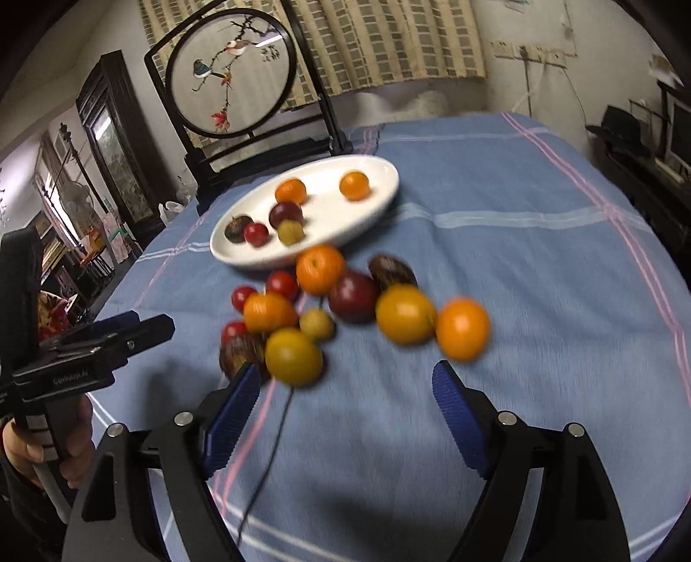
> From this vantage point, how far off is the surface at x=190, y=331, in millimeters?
256
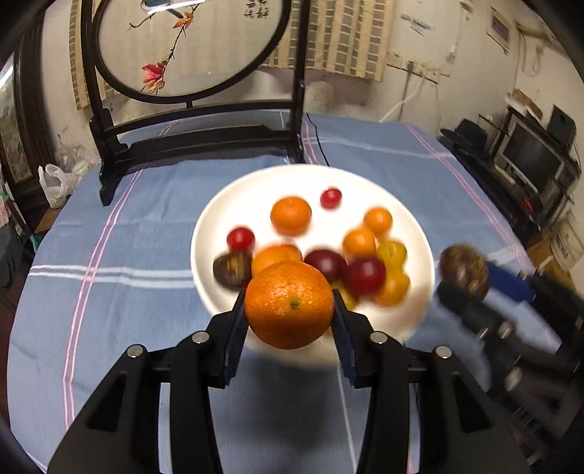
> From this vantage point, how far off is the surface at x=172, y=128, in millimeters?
448
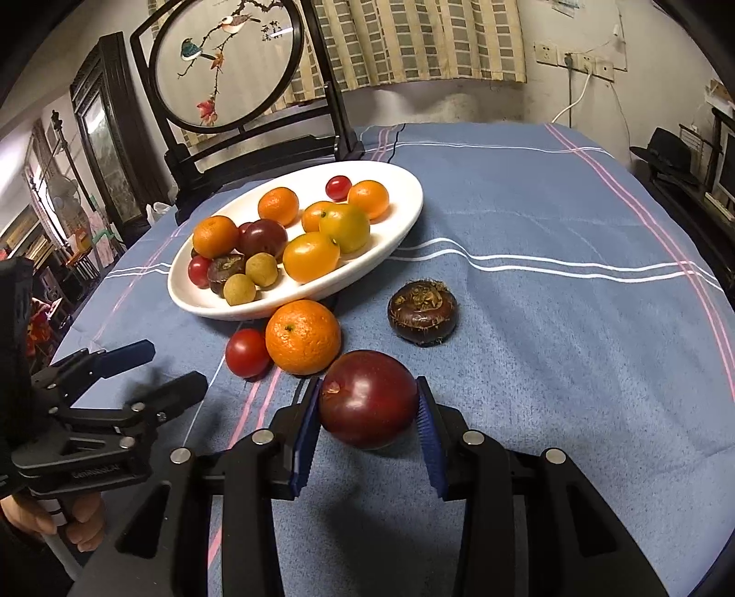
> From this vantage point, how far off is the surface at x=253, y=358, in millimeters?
160
